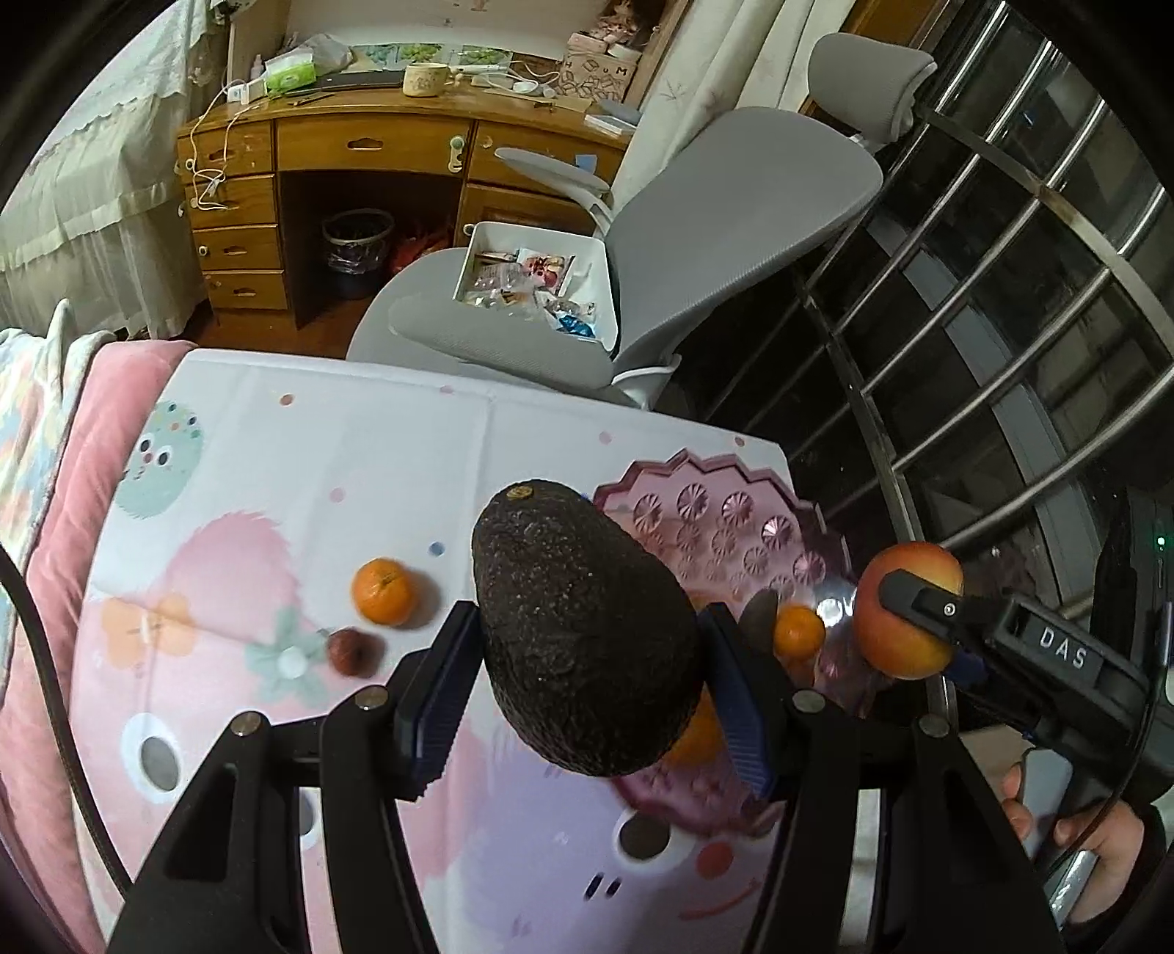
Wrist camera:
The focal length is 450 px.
<question>If this photo were rotated a quarter turn counterclockwise, would the dark pebbly avocado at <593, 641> end up below or above the brownish-yellow round fruit at <902, 650>?</question>
<answer>Below</answer>
<question>If the brownish-yellow round fruit at <902, 650> and the dark pebbly avocado were accidentally swapped, on which side of the brownish-yellow round fruit at <902, 650> would the dark pebbly avocado then be, right or left?</question>
<answer>Right</answer>
<question>A time-of-flight sensor at the camera times light round trips. Which gives the longer round trip: the brownish-yellow round fruit at <902, 650> or the dark pebbly avocado?</question>
<answer>The brownish-yellow round fruit</answer>
